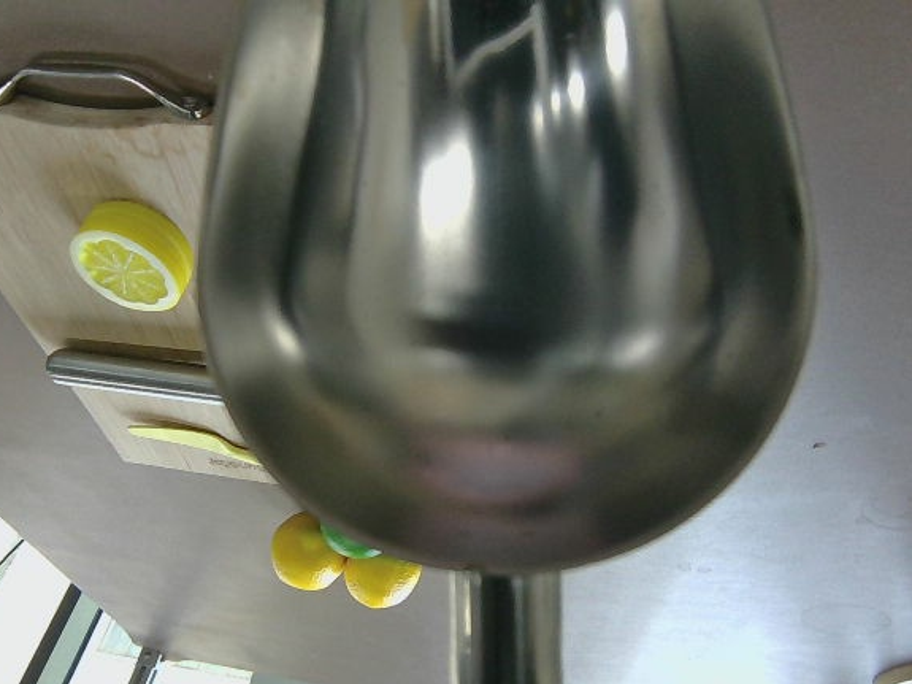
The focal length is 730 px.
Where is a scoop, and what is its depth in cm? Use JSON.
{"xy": [506, 262], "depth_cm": 10.2}
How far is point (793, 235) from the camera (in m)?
0.131
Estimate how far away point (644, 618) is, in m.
0.694
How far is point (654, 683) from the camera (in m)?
0.828
